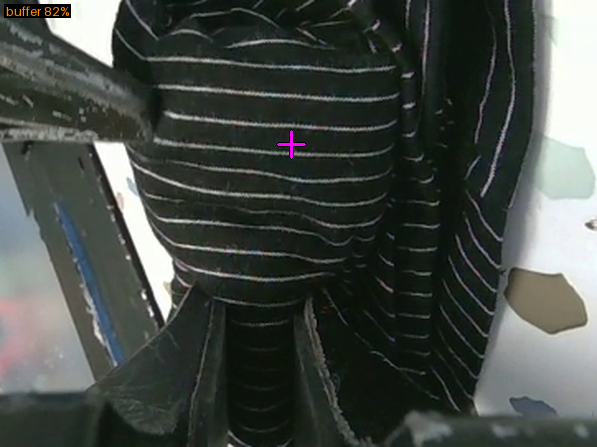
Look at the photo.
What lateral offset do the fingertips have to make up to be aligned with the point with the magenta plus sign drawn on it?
right 0.2 inches
